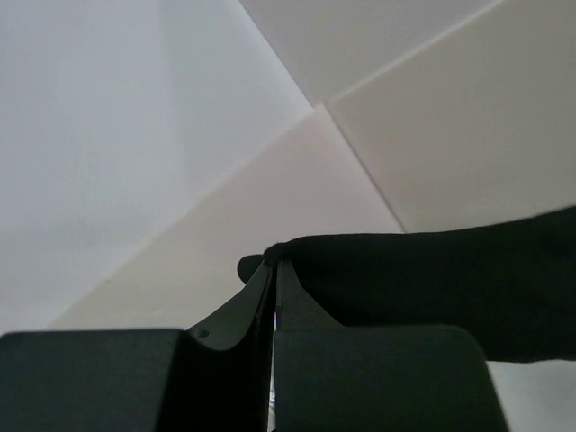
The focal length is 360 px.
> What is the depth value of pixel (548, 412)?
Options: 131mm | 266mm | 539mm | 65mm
539mm
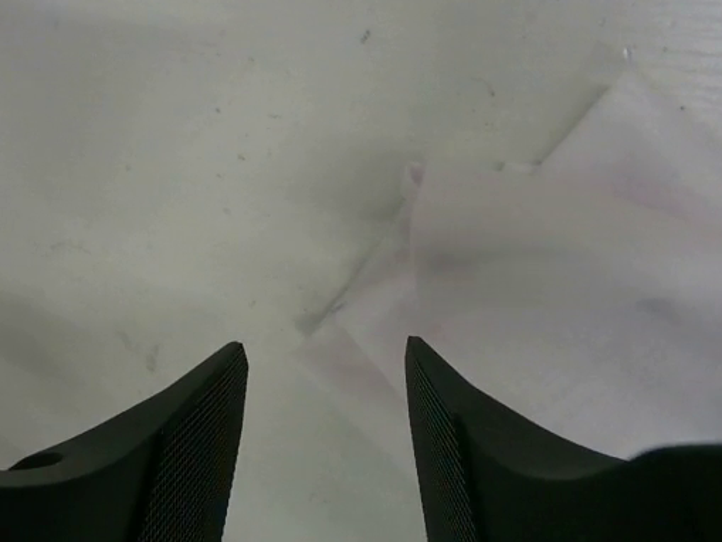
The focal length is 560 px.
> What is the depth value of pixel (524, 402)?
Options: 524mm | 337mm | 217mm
217mm
